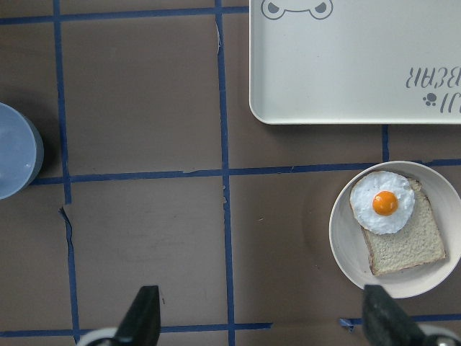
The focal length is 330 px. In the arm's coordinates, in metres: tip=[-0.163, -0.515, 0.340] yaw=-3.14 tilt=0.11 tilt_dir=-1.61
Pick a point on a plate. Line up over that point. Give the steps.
Plate: at (408, 282)
Going straight down, the gripper lands at: (242, 212)
Gap right in the picture: about 0.244 m
Gap up in the picture: about -0.107 m
Picture right, in the arm's axes = (cos(yaw), sin(yaw)) = (cos(-3.14), sin(-3.14)) = (-1.000, -0.002)
Picture up, in the arm's axes = (-sin(yaw), cos(yaw)) = (0.002, -1.000)
Move = gap right * picture right + gap up * picture up = 0.244 * (-1.000, -0.002) + (-0.107) * (0.002, -1.000) = (-0.244, 0.107) m
Goal = tip + move = (-0.163, -0.515) + (-0.244, 0.107) = (-0.407, -0.408) m
Length of the move = sqrt((-0.244)^2 + 0.107^2) = 0.266 m
Lined up before the move (within 0.02 m)? 0.266 >= 0.02, so no
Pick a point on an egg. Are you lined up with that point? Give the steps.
Egg: at (382, 200)
Going straight down, the gripper lands at: (242, 212)
Gap right in the picture: about 0.195 m
Gap up in the picture: about 0.018 m
Picture right, in the arm's axes = (cos(yaw), sin(yaw)) = (cos(-3.14), sin(-3.14)) = (-1.000, -0.002)
Picture up, in the arm's axes = (-sin(yaw), cos(yaw)) = (0.002, -1.000)
Move = gap right * picture right + gap up * picture up = 0.195 * (-1.000, -0.002) + 0.018 * (0.002, -1.000) = (-0.195, -0.018) m
Goal = tip + move = (-0.163, -0.515) + (-0.195, -0.018) = (-0.358, -0.533) m
Length of the move = sqrt((-0.195)^2 + (-0.018)^2) = 0.196 m
Lined up (within 0.02 m)? 0.196 >= 0.02, so no
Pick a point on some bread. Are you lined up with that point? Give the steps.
Bread: at (416, 245)
Going straight down, the gripper lands at: (242, 212)
Gap right in the picture: about 0.252 m
Gap up in the picture: about -0.050 m
Picture right, in the arm's axes = (cos(yaw), sin(yaw)) = (cos(-3.14), sin(-3.14)) = (-1.000, -0.002)
Picture up, in the arm's axes = (-sin(yaw), cos(yaw)) = (0.002, -1.000)
Move = gap right * picture right + gap up * picture up = 0.252 * (-1.000, -0.002) + (-0.050) * (0.002, -1.000) = (-0.252, 0.049) m
Goal = tip + move = (-0.163, -0.515) + (-0.252, 0.049) = (-0.415, -0.466) m
Length of the move = sqrt((-0.252)^2 + 0.049^2) = 0.257 m
Lined up (within 0.02 m)? 0.257 >= 0.02, so no
